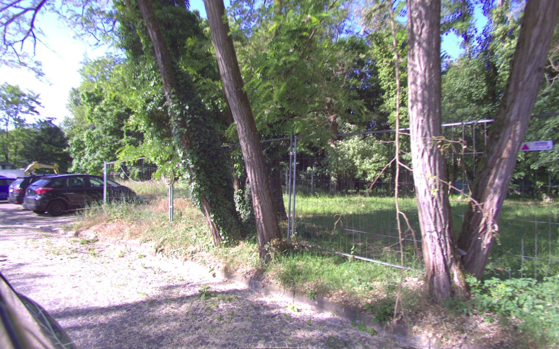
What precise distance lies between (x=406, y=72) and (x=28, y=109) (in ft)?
191

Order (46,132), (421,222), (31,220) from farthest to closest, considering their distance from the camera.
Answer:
(46,132) → (31,220) → (421,222)

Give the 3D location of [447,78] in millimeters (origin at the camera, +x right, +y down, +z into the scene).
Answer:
(1480, -797, 2498)

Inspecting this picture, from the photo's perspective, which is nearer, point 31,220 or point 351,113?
point 351,113

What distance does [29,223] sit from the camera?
9804 millimetres

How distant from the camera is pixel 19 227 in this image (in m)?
9.10

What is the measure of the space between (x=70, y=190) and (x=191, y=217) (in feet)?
23.7

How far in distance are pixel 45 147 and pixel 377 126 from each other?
5476 cm

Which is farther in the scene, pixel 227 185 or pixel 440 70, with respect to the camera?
pixel 227 185

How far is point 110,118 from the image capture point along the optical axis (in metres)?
32.3

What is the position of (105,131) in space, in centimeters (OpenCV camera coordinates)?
(-1957, -477, 3356)

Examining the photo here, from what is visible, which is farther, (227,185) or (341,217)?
(341,217)

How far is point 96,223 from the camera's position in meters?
8.08

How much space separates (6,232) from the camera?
7936 millimetres

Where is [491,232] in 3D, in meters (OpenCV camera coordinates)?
(4.70, 1.25, 6.30)

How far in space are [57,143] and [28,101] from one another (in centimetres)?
726

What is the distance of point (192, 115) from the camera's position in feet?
17.0

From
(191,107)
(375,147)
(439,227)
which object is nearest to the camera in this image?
(191,107)

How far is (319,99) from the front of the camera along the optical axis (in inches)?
168

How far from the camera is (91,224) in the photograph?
816 centimetres

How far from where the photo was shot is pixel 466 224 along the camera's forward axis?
7560 mm

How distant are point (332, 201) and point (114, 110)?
27.6m

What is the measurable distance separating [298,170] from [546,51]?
331cm
